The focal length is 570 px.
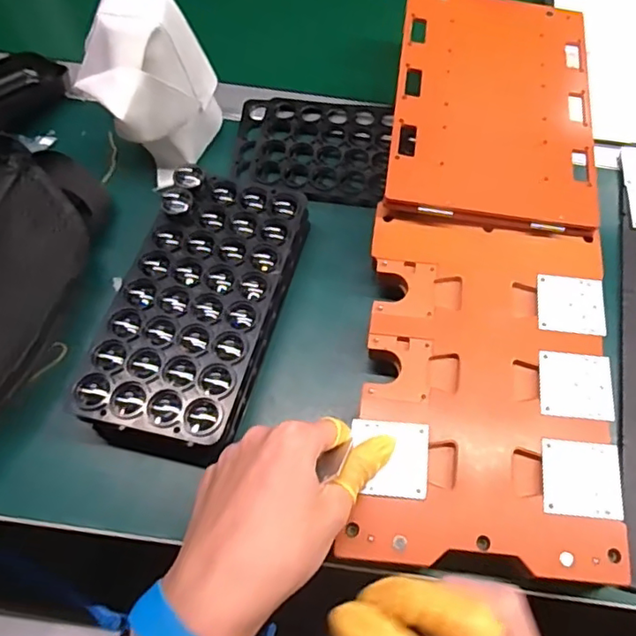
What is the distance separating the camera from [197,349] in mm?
387

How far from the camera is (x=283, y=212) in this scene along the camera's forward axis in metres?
0.425

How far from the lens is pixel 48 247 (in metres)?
0.443

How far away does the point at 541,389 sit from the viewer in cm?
35.6

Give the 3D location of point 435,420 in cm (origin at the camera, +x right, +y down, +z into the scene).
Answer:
(7.5, 6.4, 35.5)

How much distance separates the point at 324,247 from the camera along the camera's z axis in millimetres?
463

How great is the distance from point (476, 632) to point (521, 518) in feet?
0.411

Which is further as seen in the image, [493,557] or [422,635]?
[493,557]

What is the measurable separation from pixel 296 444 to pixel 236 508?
0.043 metres

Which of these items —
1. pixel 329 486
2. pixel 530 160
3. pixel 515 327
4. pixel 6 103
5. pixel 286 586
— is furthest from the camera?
pixel 6 103

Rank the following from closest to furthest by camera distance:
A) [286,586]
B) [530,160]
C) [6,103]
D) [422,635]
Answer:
[422,635] → [286,586] → [530,160] → [6,103]

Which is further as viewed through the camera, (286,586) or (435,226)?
(435,226)

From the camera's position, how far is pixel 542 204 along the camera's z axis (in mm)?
400

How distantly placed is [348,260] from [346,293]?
1.18 inches

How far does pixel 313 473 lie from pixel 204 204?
223 millimetres

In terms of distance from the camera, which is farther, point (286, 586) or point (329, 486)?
point (329, 486)

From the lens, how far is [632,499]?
1.134 ft

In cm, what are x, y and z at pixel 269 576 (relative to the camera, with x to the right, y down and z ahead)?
(-2.1, 12.1, 27.6)

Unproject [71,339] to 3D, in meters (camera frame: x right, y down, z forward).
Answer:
(-0.172, 0.015, 0.432)

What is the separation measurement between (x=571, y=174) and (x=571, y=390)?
0.552 ft

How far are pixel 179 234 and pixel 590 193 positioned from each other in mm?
303

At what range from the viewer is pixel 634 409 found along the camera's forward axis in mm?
373

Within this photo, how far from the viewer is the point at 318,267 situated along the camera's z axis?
0.456m
